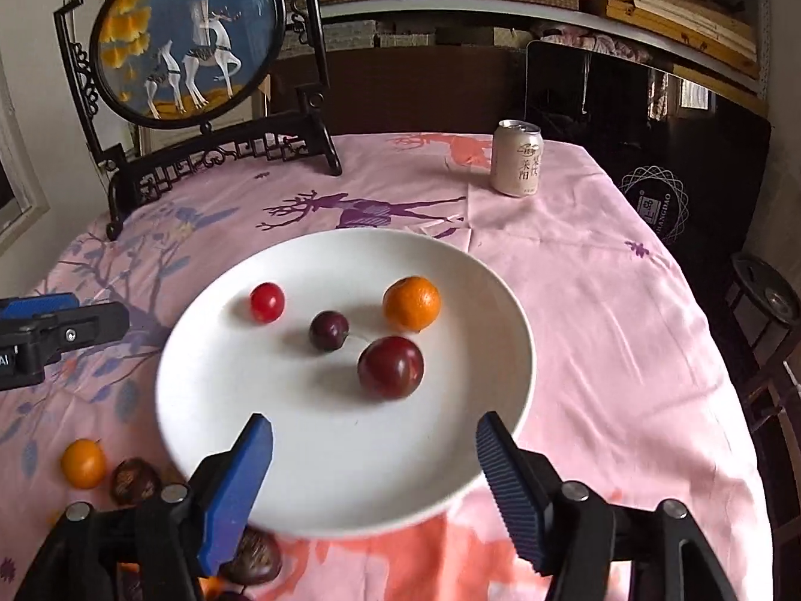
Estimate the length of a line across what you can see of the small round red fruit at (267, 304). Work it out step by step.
Physical size ≈ 3.1 cm
Endpoints: (267, 282), (267, 322)
Size in pixels = 322 - 282 = 40 px
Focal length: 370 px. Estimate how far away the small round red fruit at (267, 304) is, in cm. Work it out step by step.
Distance = focal length * physical size / size in pixels = 370 * 3.1 / 40 = 28.7 cm
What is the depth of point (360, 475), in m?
0.196
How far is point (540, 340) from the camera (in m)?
0.257
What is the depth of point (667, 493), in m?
0.157
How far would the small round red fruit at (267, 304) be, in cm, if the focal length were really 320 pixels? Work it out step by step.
Distance = focal length * physical size / size in pixels = 320 * 3.1 / 40 = 24.8 cm
